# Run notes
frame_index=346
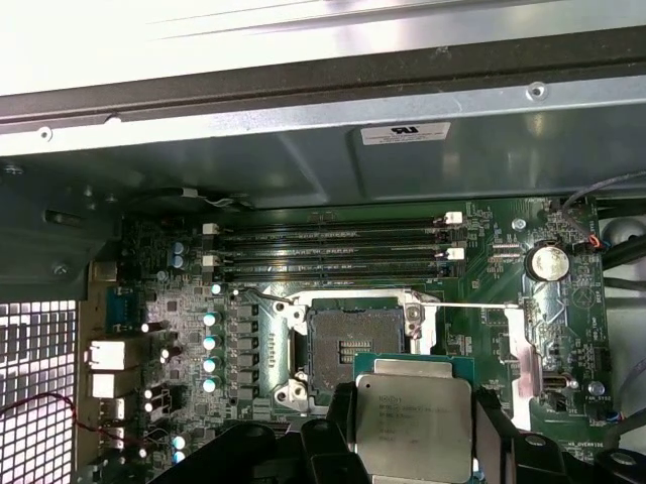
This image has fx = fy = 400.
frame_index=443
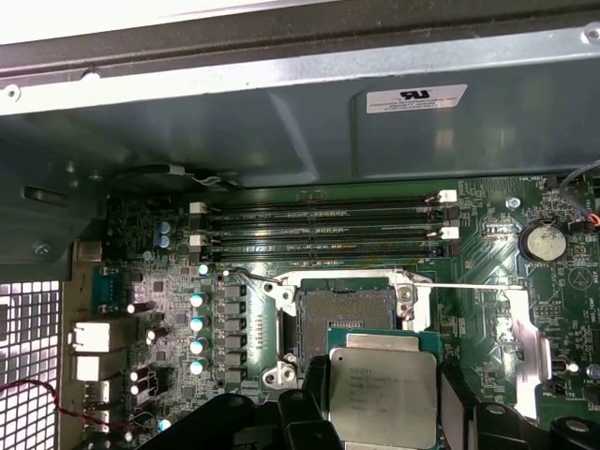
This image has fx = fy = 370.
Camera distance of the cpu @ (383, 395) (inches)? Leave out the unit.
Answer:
6.0
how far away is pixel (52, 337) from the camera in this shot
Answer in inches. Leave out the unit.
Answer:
8.5
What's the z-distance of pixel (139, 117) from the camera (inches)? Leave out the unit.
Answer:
5.3
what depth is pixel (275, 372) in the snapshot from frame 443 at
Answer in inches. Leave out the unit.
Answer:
9.1
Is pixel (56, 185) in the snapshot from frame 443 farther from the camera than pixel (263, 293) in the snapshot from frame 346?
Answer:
no
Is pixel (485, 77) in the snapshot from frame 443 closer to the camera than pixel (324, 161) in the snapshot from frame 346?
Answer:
yes
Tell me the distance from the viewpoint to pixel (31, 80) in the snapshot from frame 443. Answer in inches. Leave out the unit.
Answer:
3.9
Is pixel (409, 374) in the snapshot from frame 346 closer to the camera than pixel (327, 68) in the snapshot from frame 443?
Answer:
no
